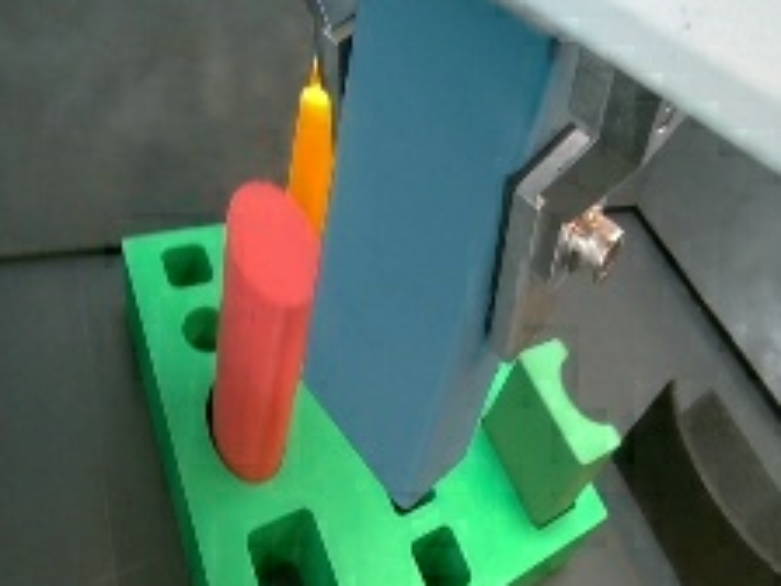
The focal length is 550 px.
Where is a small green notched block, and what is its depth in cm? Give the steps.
Pixel: (545, 448)
Edge pixels: (499, 459), (577, 412)
Apparent span = √((577 − 499)² + (459 − 412)²) = 91 px
Actual span ≈ 5.3 cm
Distance from the camera = focal length × actual span / apparent span = 550 × 5.3 / 91 = 32.0 cm
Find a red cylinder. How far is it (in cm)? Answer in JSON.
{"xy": [270, 245], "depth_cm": 21.7}
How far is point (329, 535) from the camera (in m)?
0.275
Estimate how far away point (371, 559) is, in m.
0.275
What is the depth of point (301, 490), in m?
0.282
